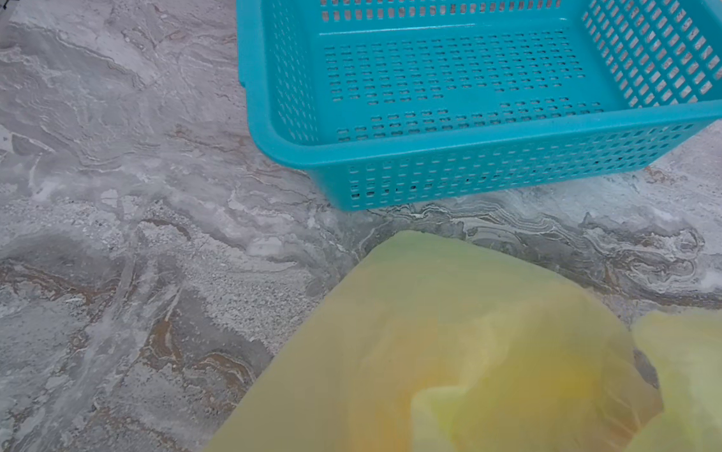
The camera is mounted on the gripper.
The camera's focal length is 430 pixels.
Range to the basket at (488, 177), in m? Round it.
Estimated at 0.31 m.

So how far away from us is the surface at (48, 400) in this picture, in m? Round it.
Maybe 0.29 m.

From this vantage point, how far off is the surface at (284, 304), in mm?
I'd say 310 mm.

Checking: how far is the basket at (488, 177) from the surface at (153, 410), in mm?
Close to 262 mm.

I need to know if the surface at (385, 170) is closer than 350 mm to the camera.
Yes

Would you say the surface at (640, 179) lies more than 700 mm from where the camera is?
No

